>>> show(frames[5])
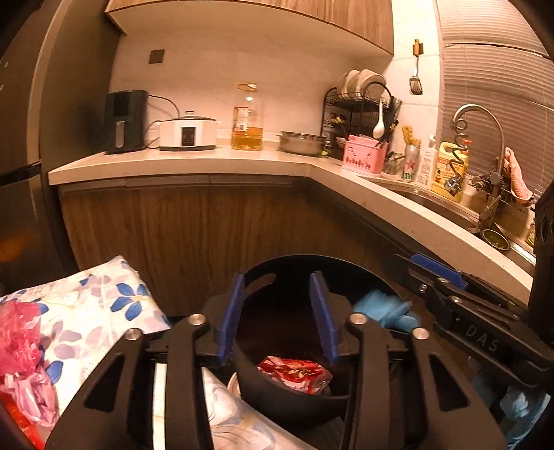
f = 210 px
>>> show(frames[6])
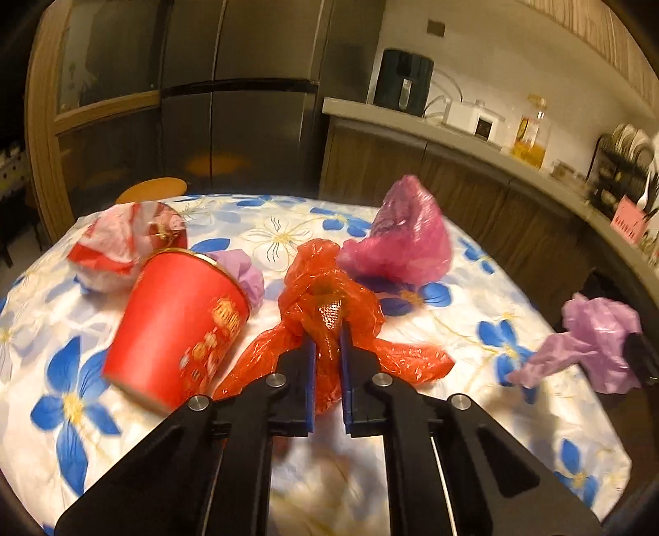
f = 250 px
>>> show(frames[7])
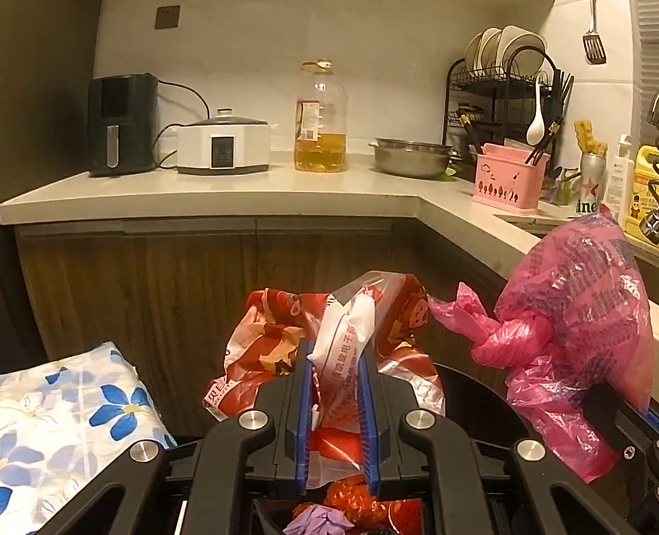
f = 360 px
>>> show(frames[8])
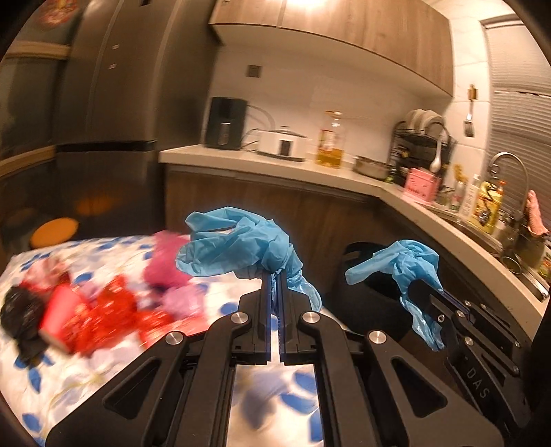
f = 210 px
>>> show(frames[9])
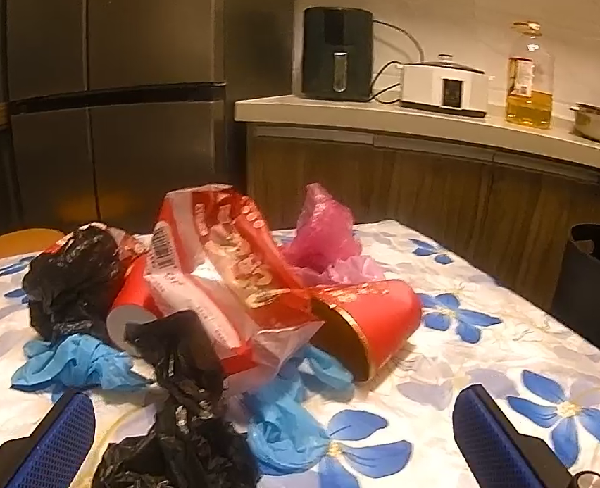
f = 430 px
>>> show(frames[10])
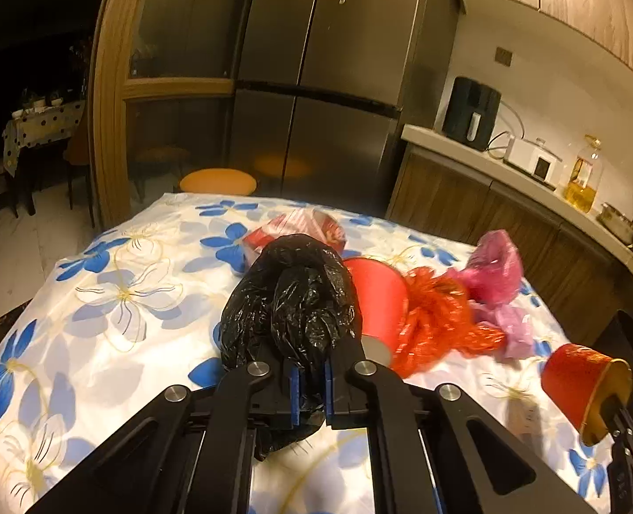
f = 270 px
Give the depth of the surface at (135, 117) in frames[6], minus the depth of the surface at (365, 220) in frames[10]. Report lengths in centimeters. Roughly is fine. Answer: 24cm
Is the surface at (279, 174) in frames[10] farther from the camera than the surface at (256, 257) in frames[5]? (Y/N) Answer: Y
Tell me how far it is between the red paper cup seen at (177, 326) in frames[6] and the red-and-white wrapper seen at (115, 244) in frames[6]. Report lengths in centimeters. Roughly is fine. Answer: approx. 10cm
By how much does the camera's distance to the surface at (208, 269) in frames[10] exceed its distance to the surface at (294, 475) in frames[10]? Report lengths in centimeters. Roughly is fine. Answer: approx. 14cm
